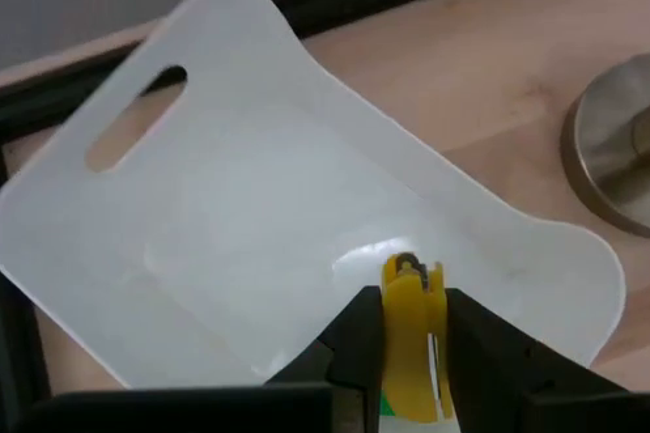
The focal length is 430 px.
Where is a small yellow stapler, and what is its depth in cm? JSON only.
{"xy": [413, 346], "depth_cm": 9.3}
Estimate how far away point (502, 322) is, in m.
0.084
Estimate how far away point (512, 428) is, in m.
0.063
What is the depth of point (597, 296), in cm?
14.5
